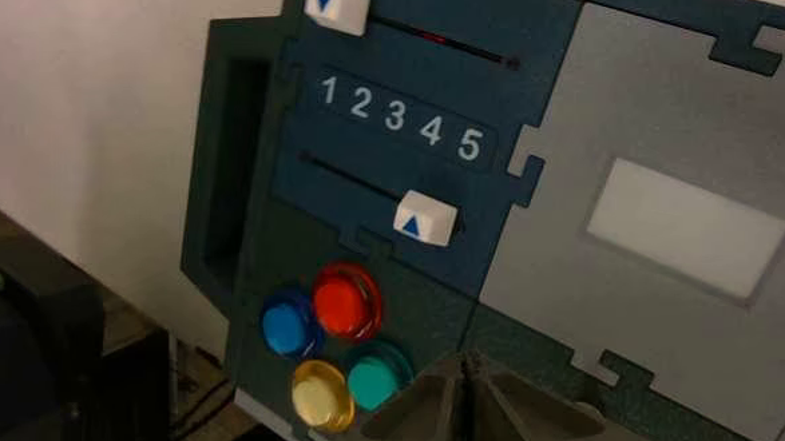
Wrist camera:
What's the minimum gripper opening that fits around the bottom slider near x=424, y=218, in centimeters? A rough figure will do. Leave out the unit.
2

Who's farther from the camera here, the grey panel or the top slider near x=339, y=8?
top slider

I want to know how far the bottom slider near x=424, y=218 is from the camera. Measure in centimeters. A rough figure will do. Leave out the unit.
18

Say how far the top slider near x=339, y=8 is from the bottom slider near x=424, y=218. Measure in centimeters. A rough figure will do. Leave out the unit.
7

